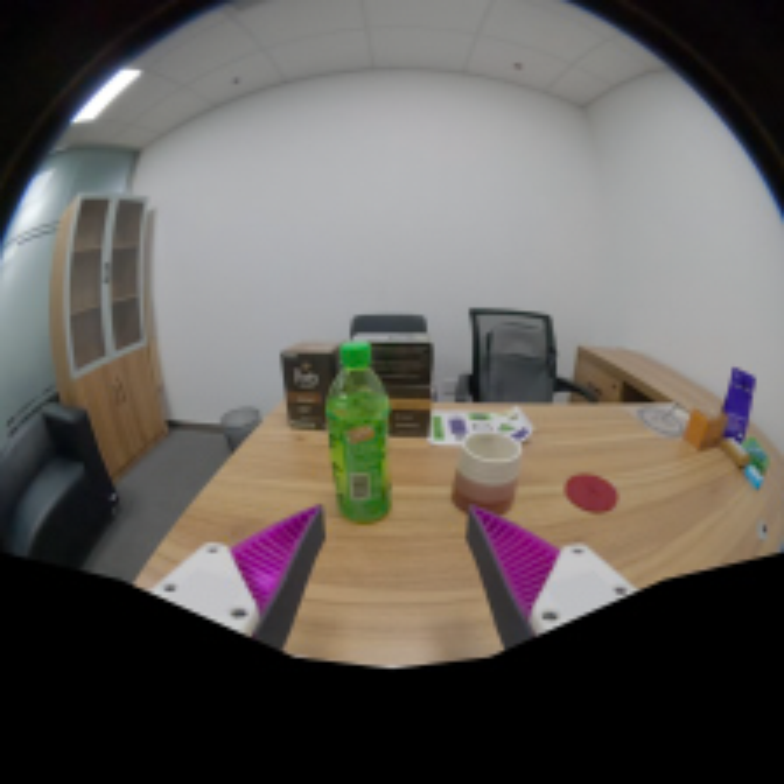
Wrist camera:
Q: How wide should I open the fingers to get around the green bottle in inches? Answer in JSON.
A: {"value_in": 2}
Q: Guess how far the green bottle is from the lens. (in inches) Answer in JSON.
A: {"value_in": 12}
